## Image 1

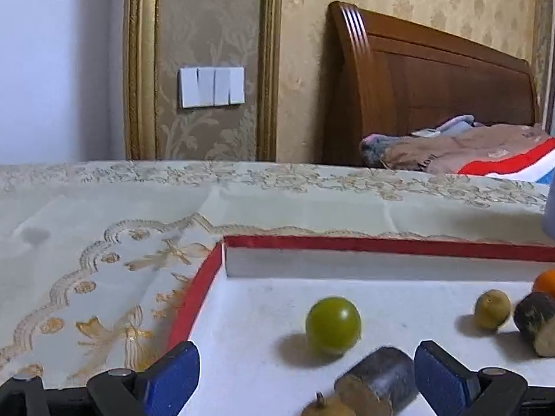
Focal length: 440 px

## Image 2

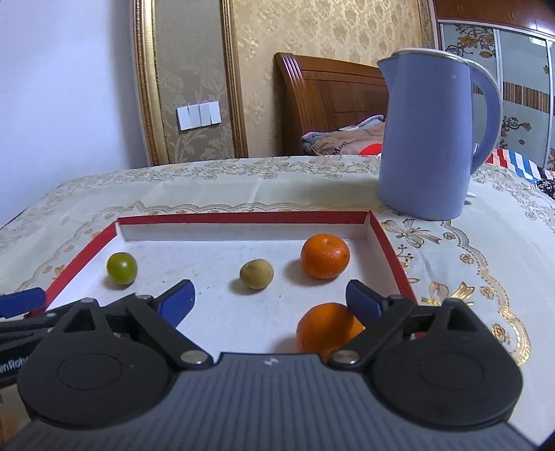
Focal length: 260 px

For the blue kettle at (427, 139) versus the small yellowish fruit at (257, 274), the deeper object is the blue kettle.
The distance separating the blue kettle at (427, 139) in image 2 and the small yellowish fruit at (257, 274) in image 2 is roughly 27cm.
